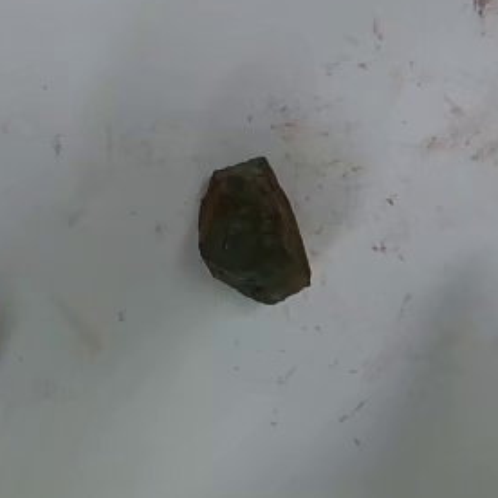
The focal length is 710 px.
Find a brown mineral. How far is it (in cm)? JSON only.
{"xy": [251, 244], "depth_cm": 12.6}
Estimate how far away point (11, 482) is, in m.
0.17
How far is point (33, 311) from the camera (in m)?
0.15
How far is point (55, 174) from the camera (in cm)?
14.0
